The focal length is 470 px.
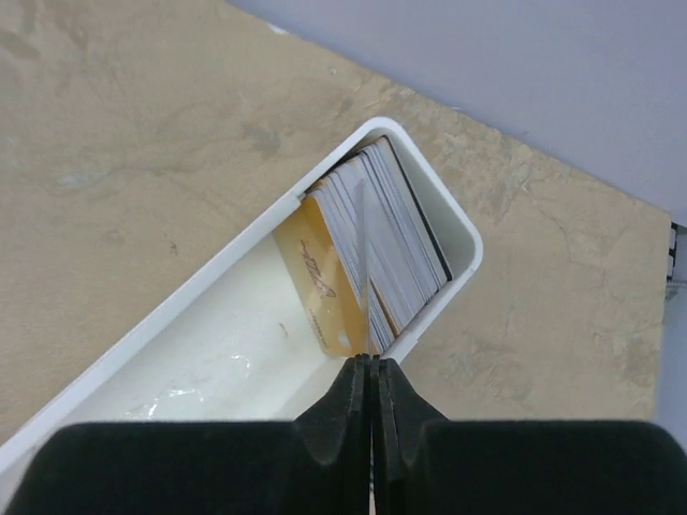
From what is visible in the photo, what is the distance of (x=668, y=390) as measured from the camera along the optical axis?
0.454 metres

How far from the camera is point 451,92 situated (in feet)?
1.055

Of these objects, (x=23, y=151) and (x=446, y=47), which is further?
(x=446, y=47)

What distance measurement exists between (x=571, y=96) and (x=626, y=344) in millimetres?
240

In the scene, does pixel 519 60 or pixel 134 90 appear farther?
pixel 519 60

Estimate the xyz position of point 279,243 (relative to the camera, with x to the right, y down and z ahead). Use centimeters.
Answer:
(-3.5, -0.8, 26.5)

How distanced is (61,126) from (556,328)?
1.165 feet

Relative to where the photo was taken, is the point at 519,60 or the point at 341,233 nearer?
the point at 341,233

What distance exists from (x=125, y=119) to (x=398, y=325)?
0.174 meters

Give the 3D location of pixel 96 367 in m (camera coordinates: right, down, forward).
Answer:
(-0.117, 0.053, 0.229)

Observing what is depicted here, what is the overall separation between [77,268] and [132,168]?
0.056 metres

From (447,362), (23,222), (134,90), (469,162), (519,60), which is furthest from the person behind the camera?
(469,162)

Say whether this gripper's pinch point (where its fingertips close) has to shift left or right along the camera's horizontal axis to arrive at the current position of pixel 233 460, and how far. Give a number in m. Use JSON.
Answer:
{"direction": "left", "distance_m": 0.017}

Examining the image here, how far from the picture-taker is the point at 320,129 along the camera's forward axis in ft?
0.948

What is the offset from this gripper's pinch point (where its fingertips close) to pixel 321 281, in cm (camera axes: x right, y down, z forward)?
(-2.0, -2.5, 9.8)

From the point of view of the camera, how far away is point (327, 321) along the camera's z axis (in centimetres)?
25.4

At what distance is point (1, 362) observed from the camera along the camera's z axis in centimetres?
21.6

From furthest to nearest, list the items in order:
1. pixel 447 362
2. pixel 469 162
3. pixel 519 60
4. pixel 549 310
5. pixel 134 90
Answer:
pixel 549 310 > pixel 469 162 > pixel 447 362 > pixel 519 60 > pixel 134 90

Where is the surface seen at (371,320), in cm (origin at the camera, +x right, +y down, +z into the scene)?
(1.4, 3.1, 22.8)

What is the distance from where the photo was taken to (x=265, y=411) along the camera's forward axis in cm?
25.6

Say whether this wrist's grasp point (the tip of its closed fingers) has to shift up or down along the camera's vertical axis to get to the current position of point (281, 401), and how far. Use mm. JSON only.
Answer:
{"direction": "down", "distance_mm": 43}

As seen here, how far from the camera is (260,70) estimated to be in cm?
27.5

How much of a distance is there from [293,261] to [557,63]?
0.192m

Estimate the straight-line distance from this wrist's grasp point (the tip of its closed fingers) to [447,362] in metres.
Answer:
0.186

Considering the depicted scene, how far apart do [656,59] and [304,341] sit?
0.249m

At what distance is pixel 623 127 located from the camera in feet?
1.026

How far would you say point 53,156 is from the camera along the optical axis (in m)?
0.230
